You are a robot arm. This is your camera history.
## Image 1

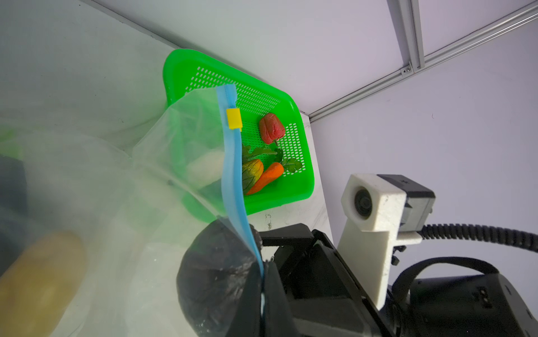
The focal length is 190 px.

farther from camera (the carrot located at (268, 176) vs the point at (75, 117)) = the carrot located at (268, 176)
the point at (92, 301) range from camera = 23 cm
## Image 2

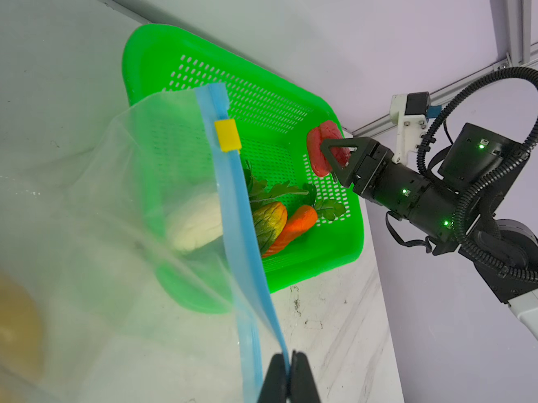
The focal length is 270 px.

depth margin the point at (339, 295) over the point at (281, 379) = 47 cm
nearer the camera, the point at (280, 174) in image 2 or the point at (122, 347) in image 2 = the point at (122, 347) in image 2
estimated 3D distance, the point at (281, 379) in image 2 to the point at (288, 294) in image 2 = 38 cm
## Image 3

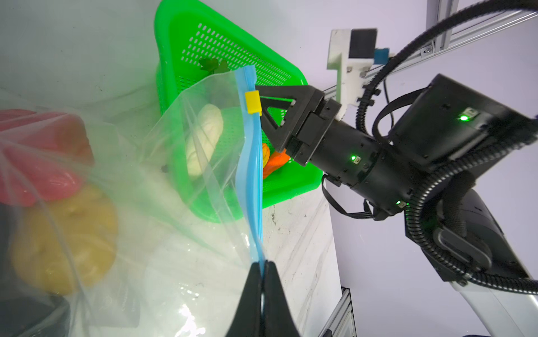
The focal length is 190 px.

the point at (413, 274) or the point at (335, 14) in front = the point at (335, 14)
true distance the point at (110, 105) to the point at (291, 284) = 49 cm
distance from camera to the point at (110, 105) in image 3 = 24 cm
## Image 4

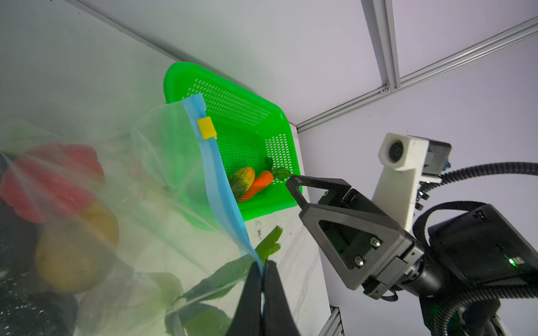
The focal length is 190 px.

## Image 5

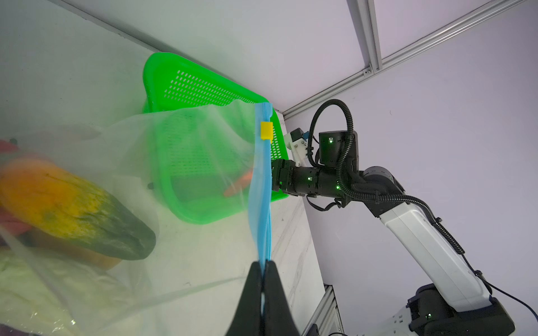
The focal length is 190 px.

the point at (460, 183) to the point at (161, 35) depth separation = 18 cm
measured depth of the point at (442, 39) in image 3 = 51 cm
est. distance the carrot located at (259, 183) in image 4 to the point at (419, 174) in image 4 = 36 cm
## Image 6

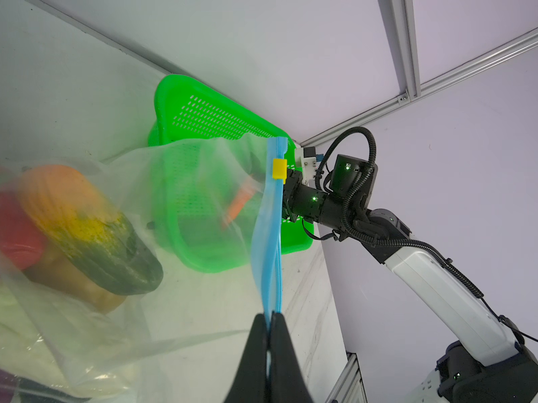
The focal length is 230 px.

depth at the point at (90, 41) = 33 cm
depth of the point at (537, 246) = 55 cm
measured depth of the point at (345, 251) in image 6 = 82 cm
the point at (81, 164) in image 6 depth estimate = 28 cm
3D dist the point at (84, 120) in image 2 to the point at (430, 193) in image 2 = 39 cm
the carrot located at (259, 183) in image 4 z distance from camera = 49 cm
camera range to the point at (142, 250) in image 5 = 27 cm
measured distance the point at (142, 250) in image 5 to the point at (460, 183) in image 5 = 84 cm
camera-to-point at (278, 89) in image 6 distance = 57 cm
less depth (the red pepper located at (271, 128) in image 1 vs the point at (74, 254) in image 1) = the point at (74, 254) in image 1
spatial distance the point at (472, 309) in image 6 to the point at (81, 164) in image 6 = 55 cm
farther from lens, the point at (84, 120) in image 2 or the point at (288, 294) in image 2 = the point at (288, 294) in image 2
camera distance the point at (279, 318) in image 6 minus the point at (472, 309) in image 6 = -23 cm
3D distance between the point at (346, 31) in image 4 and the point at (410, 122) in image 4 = 41 cm
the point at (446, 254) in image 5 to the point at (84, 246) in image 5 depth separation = 7 cm
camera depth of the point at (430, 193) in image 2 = 32 cm
